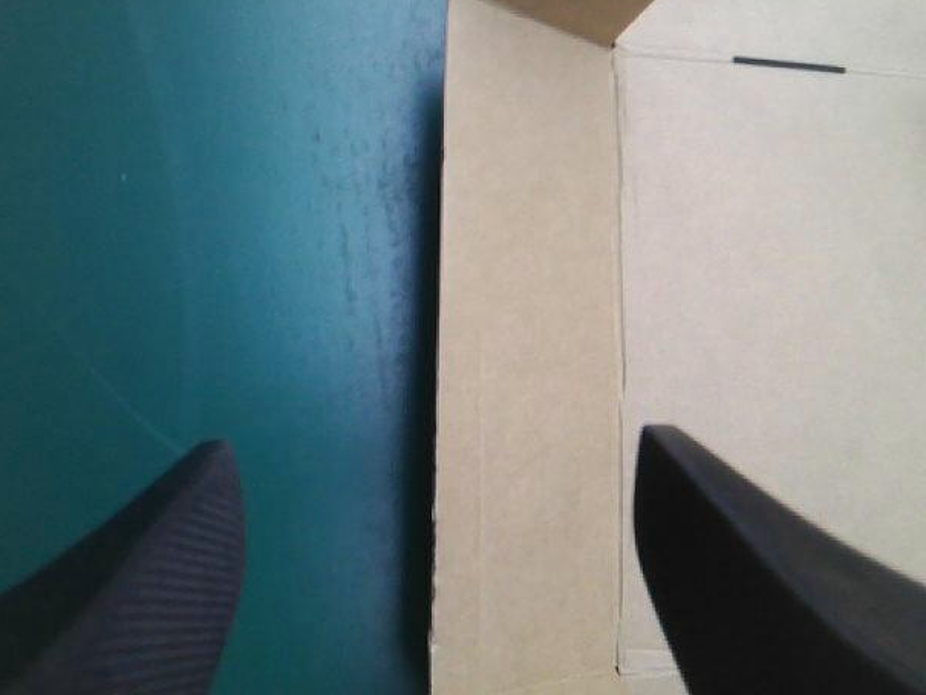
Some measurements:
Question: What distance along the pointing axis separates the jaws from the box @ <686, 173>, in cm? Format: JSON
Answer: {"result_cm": 25.4}

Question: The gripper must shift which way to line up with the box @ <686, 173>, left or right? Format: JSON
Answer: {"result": "right"}

